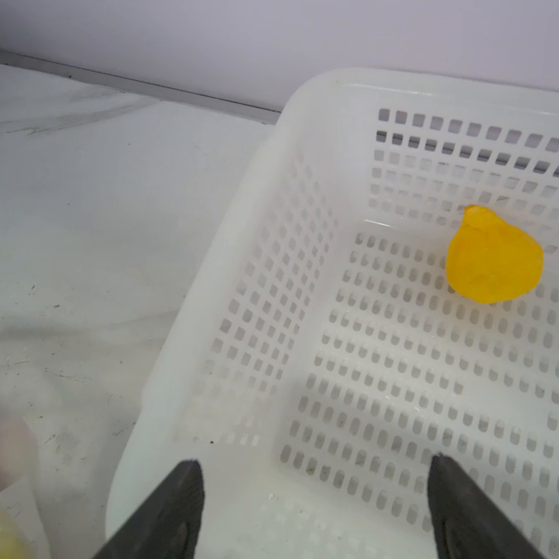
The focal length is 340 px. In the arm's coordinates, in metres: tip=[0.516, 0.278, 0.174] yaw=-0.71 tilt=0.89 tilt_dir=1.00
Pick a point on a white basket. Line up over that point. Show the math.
White basket: pixel (305, 144)
Going straight down, the gripper lands at: (342, 454)
Error right in the image ≈ -0.010 m
Error up in the image ≈ 0.160 m
Image right, in the arm's axes = (cos(yaw), sin(yaw)) = (cos(-0.71), sin(-0.71)) = (0.758, -0.652)
Image up, in the arm's axes = (-sin(yaw), cos(yaw)) = (0.652, 0.758)
Move = error right × image right + error up × image up = -0.010 × (0.758, -0.652) + 0.160 × (0.652, 0.758) = (0.097, 0.128) m
Target = tip + move = (0.516, 0.278) + (0.097, 0.128) = (0.613, 0.406) m
Length of the move = √(0.097² + 0.128²) = 0.161 m
Lined up before moving (within 0.02 m)? 0.161 ≥ 0.02, so no
